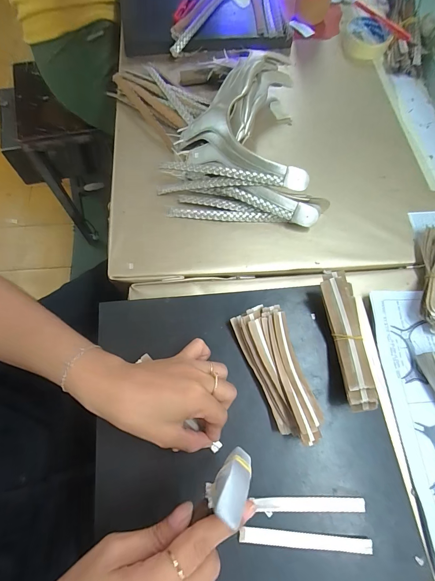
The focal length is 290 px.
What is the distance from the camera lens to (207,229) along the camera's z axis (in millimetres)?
408

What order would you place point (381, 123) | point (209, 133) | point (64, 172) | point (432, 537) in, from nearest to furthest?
point (432, 537) < point (209, 133) < point (381, 123) < point (64, 172)

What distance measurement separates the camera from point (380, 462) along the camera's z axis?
0.301m

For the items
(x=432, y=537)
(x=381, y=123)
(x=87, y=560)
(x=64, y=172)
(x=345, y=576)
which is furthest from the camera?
(x=64, y=172)

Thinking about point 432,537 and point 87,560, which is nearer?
point 87,560

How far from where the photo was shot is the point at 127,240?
0.397m

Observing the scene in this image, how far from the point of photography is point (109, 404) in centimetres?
24.3

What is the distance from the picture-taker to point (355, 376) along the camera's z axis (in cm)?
30.3

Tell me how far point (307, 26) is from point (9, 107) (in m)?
0.775

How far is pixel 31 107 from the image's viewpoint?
0.765 meters

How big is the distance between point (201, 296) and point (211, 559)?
23.4 cm

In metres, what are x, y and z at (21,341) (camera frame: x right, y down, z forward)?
(-0.182, 0.048, 0.273)

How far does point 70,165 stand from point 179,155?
1.910ft

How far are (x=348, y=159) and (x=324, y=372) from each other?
339 mm

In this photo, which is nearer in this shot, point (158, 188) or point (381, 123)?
point (158, 188)

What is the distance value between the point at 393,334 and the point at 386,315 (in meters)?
0.025

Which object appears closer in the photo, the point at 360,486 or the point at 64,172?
the point at 360,486

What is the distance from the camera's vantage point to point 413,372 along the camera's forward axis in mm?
355

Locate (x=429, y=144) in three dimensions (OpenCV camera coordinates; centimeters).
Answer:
(34.5, -23.7, 47.9)

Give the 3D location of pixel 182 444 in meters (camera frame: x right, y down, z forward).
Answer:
(-0.031, 0.138, 0.264)

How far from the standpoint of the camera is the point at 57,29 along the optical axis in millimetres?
562

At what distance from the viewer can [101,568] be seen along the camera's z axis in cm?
18.4

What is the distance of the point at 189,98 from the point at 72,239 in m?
0.921
